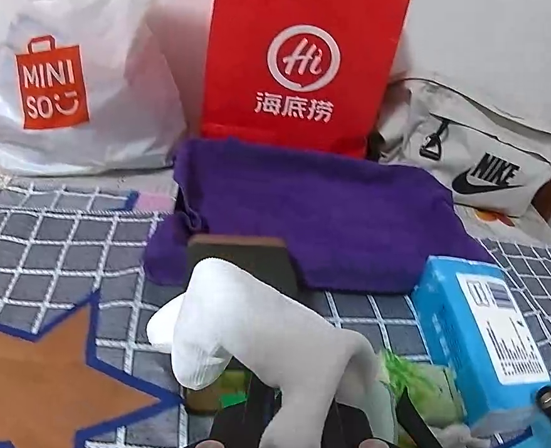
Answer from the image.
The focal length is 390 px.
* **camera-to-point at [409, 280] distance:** 350 mm.
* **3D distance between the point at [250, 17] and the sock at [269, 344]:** 405 mm.
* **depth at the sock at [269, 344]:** 102 mm.
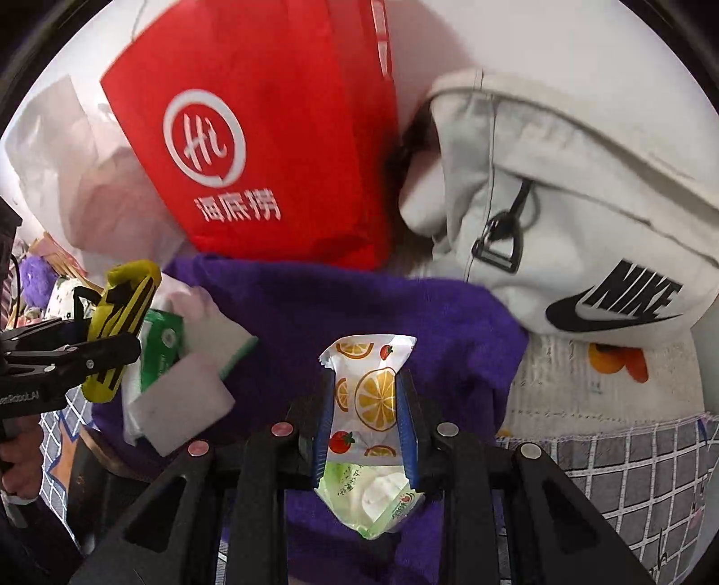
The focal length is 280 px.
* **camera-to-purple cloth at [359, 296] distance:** 213 mm.
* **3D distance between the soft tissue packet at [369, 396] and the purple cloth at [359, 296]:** 110 mm.
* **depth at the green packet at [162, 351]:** 187 mm.
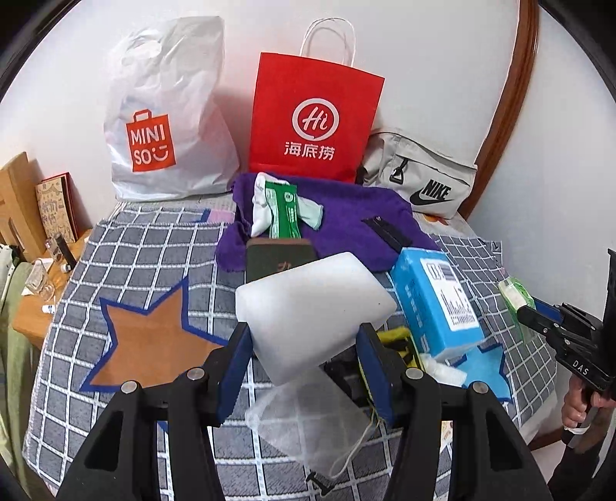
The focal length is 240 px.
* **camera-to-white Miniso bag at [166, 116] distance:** 241 mm.
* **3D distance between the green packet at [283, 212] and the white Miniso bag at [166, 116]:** 234 mm.
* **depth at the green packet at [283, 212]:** 343 mm.
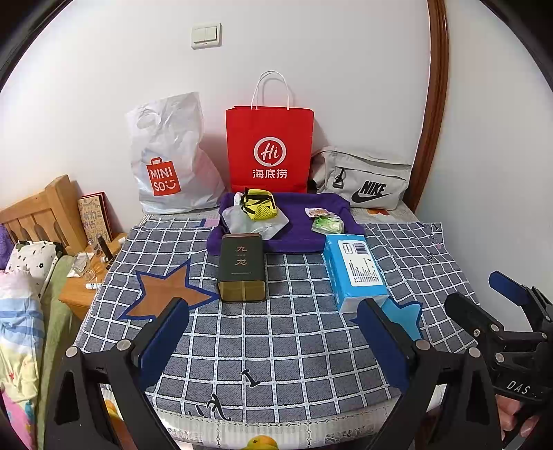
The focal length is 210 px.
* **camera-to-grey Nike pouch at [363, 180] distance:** 576 mm.
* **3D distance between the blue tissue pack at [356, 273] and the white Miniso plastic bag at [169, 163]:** 466 mm.
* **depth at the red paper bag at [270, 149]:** 527 mm.
